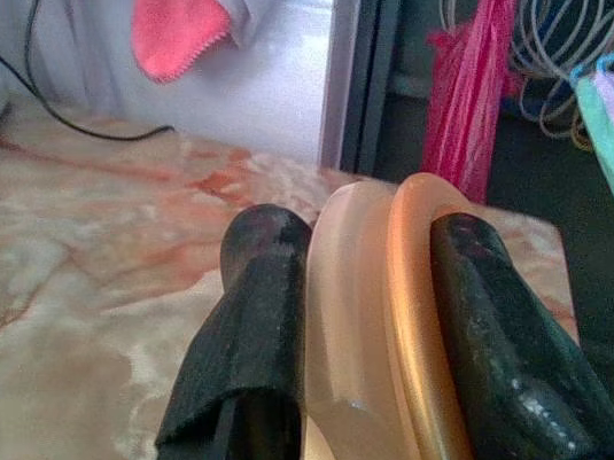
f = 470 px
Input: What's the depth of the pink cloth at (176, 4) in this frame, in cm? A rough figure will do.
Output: 52 centimeters
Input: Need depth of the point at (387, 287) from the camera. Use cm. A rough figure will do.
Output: 8 centimeters
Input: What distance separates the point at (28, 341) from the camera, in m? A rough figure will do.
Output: 0.27 meters
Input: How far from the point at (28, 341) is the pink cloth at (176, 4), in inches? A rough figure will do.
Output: 16 inches
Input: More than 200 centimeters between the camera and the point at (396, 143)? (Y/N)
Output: N
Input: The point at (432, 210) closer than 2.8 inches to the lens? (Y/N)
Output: N
